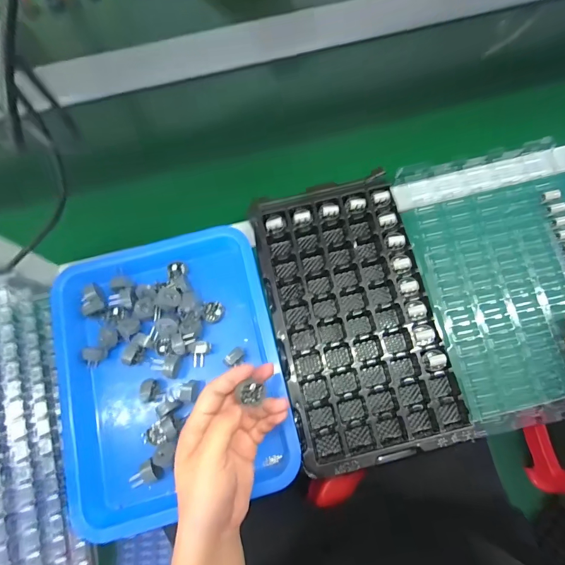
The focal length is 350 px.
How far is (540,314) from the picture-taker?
16.50 inches

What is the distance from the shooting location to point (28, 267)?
0.484 m

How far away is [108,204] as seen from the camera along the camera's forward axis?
670 mm

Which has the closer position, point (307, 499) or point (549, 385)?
point (549, 385)

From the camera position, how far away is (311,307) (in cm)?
44.4

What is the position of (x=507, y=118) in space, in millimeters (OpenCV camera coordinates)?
(1031, -743, 1564)

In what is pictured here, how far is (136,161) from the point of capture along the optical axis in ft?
2.341

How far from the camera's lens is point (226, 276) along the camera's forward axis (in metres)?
0.498

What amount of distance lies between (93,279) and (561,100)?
178.9cm

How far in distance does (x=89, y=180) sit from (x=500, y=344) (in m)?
0.691

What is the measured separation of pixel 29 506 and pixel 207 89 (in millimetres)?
1147

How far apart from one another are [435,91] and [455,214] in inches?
57.74

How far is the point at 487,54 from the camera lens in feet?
4.605

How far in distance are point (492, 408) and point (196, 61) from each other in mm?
1155

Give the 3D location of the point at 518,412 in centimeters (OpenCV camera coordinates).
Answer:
(28.1, 15.5, 38.6)

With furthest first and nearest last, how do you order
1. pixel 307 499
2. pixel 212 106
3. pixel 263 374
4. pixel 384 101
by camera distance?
pixel 384 101 > pixel 212 106 > pixel 307 499 > pixel 263 374

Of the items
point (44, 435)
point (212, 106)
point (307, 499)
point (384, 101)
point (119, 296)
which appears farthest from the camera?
point (384, 101)

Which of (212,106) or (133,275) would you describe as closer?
(133,275)

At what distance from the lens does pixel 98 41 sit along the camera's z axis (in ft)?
3.041

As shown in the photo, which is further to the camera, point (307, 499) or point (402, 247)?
point (307, 499)

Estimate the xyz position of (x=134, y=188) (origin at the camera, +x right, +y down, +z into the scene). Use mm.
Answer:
(-275, -175, 707)

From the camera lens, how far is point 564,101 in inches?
53.53

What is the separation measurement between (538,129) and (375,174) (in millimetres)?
1509
